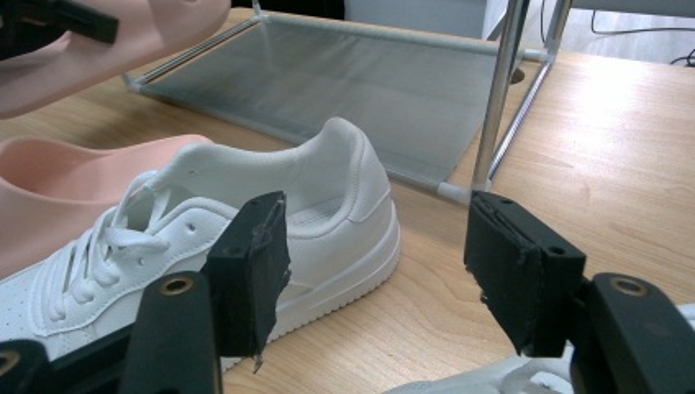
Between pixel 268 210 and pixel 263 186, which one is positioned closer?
pixel 268 210

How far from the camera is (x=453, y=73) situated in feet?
1.370

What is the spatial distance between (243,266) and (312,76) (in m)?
0.419

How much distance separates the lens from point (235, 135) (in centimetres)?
38.6

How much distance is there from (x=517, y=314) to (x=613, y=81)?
1.362ft

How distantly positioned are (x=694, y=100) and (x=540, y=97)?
0.134 metres

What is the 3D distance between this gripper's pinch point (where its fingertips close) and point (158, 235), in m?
0.113

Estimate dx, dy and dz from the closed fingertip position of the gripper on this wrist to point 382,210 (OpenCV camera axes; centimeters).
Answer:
(1.2, 0.2, 9.5)

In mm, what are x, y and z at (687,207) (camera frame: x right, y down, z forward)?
(248, 8, 257)

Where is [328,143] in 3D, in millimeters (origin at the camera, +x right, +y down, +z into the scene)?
(-11, -32, 220)

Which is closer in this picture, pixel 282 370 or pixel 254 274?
pixel 254 274

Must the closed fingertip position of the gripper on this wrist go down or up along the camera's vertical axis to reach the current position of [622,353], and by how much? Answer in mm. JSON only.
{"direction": "down", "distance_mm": 17}

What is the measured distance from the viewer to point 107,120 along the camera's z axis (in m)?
0.443

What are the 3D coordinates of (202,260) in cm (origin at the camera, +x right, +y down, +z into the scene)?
(-6.7, 3.0, 16.6)

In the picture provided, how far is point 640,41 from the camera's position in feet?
5.524

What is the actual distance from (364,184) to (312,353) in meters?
0.108

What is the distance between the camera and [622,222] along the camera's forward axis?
0.255 meters

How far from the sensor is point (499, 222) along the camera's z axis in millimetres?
84

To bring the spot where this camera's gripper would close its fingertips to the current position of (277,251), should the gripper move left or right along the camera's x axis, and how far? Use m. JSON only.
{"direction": "left", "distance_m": 0.026}

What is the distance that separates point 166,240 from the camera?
0.547 ft

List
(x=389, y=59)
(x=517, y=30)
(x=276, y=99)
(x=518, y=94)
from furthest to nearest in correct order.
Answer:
(x=389, y=59) > (x=276, y=99) > (x=518, y=94) > (x=517, y=30)

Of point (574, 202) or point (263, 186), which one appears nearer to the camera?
point (263, 186)

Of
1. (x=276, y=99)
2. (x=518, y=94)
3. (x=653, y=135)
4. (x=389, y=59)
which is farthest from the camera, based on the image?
(x=389, y=59)

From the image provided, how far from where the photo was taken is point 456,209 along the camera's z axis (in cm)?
28.0

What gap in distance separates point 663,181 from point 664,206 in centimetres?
2.8

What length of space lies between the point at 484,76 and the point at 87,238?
40.0 centimetres

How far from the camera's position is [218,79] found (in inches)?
18.76
